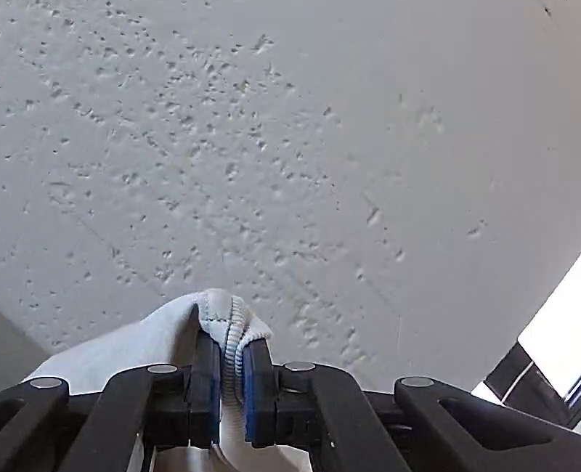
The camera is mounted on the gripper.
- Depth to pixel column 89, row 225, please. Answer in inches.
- 29.2in.
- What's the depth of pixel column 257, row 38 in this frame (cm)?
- 75.5cm.
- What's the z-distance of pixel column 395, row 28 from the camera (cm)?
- 80.7cm.
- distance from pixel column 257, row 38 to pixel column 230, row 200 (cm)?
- 24.3cm.
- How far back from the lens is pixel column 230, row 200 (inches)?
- 31.1in.
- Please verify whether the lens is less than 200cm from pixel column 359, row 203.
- Yes.
